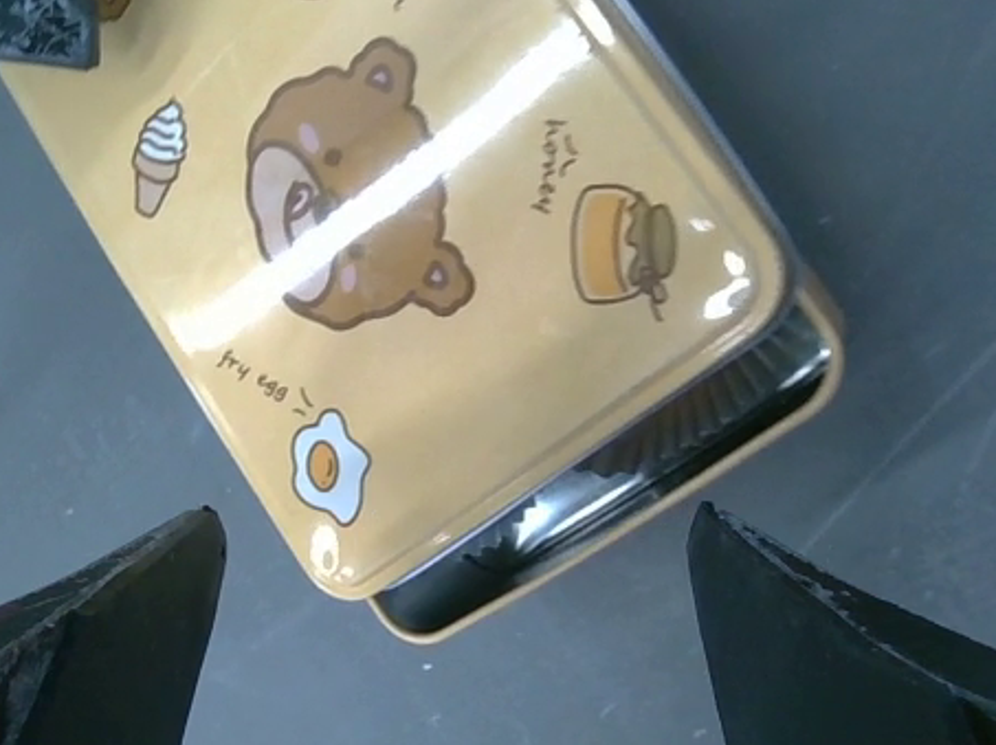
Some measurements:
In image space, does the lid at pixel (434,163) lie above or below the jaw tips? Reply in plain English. The lid at pixel (434,163) appears above the jaw tips in the picture.
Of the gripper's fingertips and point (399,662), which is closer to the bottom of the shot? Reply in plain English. Point (399,662) is closer to the bottom edge than the gripper's fingertips.
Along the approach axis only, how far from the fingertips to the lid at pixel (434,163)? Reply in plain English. 2.4 in ahead.
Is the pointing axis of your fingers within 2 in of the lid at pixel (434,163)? Yep.
